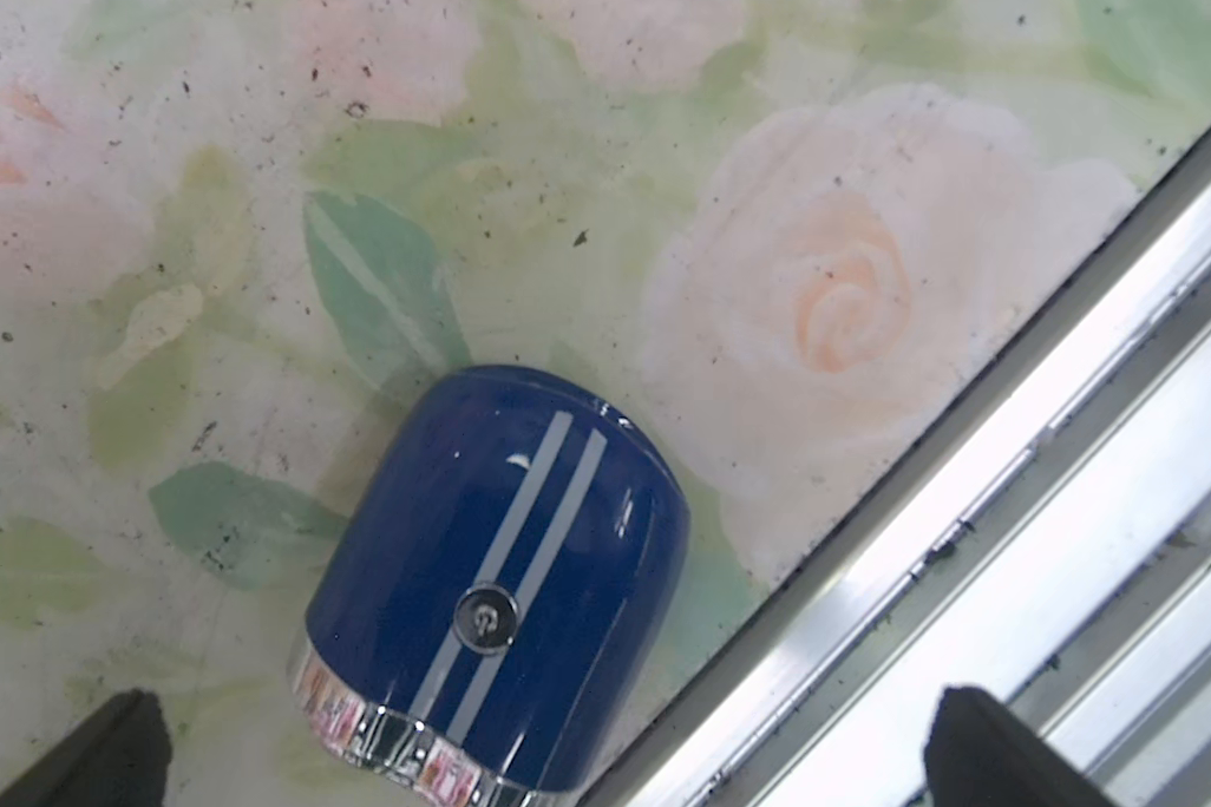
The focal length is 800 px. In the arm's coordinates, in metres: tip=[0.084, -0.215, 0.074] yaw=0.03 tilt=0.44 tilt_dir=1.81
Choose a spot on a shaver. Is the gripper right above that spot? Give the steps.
Shaver: at (501, 588)
Where the gripper would land: (574, 641)
Gap right in the picture: about -0.011 m
Gap up in the picture: about 0.007 m
Picture right, in the arm's axes = (cos(yaw), sin(yaw)) = (cos(0.03), sin(0.03)) = (1.000, 0.030)
Picture up, in the arm's axes = (-sin(yaw), cos(yaw)) = (-0.030, 1.000)
Move = gap right * picture right + gap up * picture up = -0.011 * (1.000, 0.030) + 0.007 * (-0.030, 1.000) = (-0.011, 0.007) m
Target = tip + move = (0.084, -0.215) + (-0.011, 0.007) = (0.073, -0.208) m
Length of the move = sqrt((-0.011)^2 + 0.007^2) = 0.013 m
Lined up (within 0.02 m)? 0.013 < 0.02, so yes
